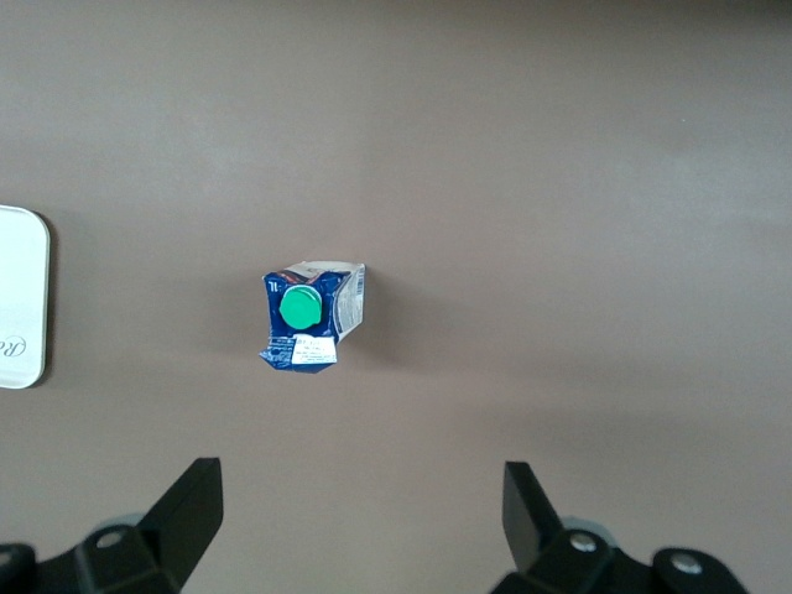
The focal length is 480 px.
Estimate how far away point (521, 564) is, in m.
0.130
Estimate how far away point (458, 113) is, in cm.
54.0
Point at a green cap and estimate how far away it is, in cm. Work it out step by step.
Location: (301, 303)
Edge pixels: (300, 285), (300, 329)
Apparent size = 329 - 285 = 44 px
Physical size: about 3.4 cm
Depth = focal length * physical size / apparent size = 480 * 3.4 / 44 = 37.1 cm
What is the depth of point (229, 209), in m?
0.559
